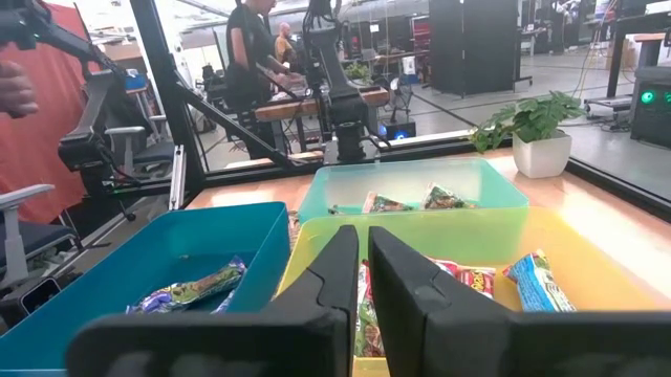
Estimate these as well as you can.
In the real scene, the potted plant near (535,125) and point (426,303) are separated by 22 in, point to point.
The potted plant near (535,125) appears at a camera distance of 20 in.
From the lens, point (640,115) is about 103 in away.
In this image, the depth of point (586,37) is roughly 150 in.
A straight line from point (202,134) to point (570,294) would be 30 in long.
